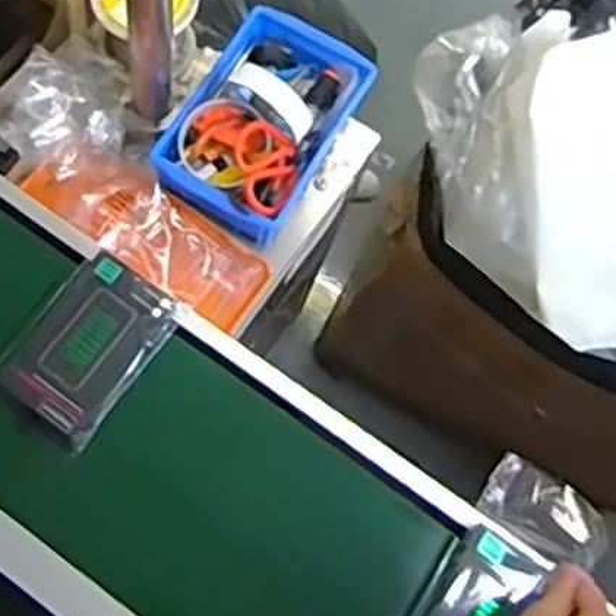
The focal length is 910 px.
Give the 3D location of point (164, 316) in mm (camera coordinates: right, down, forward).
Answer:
(-113, 7, 713)

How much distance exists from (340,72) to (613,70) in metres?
0.394

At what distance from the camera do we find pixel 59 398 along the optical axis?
26.84 inches

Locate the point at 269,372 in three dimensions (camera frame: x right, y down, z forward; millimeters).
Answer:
(-32, 51, 752)

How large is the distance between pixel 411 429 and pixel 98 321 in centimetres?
80.3

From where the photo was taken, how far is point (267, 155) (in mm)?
811

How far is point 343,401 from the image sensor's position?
4.901ft

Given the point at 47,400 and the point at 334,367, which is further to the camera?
the point at 334,367

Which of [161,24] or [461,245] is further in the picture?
[461,245]

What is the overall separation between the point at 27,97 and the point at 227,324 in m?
0.284

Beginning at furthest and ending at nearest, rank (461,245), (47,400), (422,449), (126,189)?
(422,449) → (461,245) → (126,189) → (47,400)

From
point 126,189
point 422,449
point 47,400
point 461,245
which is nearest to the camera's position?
point 47,400

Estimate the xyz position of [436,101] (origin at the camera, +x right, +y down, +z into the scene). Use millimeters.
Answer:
(145, -235, 1036)

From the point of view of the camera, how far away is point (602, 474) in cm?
120.3

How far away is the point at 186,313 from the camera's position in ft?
2.362

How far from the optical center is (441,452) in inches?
54.35

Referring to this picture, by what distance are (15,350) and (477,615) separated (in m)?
0.387

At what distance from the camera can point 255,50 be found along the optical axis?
0.852 m

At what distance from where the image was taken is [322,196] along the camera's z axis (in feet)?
2.856

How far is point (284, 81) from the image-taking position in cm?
85.8

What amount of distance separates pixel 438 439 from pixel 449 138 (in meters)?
0.519

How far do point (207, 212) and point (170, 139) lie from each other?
0.074 metres

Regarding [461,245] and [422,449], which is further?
[422,449]
